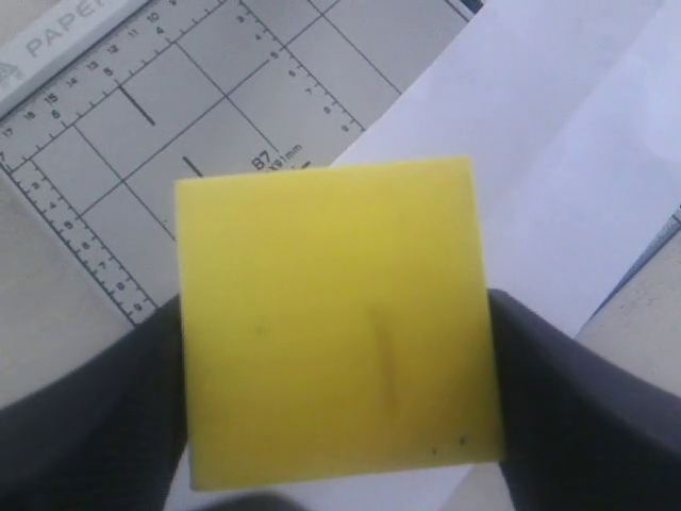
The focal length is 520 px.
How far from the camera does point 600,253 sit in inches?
7.48

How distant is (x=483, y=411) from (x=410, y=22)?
156 mm

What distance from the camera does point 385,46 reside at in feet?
0.68

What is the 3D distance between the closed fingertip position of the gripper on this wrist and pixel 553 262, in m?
0.10

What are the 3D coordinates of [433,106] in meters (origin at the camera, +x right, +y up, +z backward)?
(0.037, 0.048, -0.202)

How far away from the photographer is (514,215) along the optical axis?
19.3cm

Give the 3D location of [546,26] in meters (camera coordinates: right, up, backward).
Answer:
(0.082, 0.081, -0.209)

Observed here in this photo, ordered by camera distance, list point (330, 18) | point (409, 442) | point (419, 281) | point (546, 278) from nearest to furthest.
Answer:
point (409, 442), point (419, 281), point (546, 278), point (330, 18)

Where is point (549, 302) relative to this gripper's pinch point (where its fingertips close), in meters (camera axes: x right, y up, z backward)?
(0.073, 0.007, -0.067)

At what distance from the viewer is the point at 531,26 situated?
209 mm

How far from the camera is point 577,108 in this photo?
20.1 centimetres

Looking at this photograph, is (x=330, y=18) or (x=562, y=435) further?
(x=330, y=18)

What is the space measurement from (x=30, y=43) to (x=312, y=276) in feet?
0.53

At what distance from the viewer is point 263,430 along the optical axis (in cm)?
6.9

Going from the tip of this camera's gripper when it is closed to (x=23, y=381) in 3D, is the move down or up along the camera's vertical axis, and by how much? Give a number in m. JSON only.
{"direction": "down", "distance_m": 0.023}

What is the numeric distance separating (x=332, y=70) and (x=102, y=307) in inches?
4.86

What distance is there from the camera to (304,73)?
207mm

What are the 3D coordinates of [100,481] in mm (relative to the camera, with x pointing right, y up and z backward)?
(-35, -37, -78)

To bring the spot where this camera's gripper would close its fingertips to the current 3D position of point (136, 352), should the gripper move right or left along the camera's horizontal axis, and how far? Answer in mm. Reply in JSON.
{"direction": "left", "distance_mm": 40}

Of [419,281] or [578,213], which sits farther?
[578,213]

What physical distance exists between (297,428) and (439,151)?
5.81 inches

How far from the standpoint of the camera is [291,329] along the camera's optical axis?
0.11 meters

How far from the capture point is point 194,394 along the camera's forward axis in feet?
0.36

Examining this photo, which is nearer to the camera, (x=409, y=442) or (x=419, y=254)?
(x=409, y=442)

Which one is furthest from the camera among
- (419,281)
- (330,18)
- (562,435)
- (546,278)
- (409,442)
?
(330,18)

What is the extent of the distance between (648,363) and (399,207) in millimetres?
158
